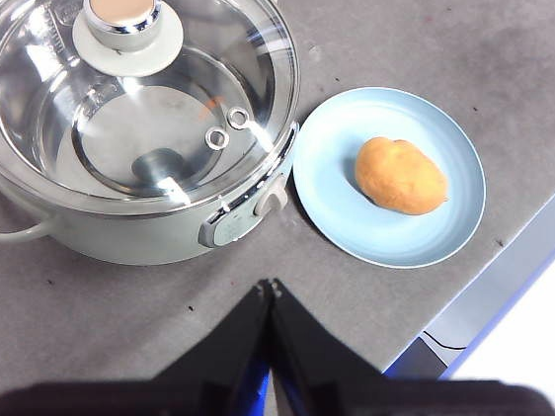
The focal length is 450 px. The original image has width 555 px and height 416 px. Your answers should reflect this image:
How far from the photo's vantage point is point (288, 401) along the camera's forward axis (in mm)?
94

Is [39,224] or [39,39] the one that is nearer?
[39,224]

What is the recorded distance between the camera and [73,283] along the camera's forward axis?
1.296 ft

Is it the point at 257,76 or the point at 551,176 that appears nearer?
the point at 257,76

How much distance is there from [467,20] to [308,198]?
1.096 feet

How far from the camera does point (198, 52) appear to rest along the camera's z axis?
401 mm

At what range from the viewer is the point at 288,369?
90mm

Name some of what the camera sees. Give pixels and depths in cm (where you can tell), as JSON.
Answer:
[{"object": "plate", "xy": [449, 217], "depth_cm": 45.4}, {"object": "lid", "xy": [128, 85]}]

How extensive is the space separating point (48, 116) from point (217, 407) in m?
0.376

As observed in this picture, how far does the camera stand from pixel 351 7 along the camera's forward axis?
55.3 cm

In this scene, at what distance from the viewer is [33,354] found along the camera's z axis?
371 mm

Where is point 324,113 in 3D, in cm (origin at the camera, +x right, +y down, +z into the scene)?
(4.9, -10.0, 47.1)

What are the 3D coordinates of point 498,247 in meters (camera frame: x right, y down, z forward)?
(0.223, 0.040, 0.461)

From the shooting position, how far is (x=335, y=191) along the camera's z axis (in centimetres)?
45.1

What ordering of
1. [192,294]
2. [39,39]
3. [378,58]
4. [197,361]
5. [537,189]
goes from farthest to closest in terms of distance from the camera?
[378,58] → [537,189] → [192,294] → [39,39] → [197,361]

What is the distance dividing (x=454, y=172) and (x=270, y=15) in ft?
0.817

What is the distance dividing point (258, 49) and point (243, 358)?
32.6cm

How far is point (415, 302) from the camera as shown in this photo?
42.8cm
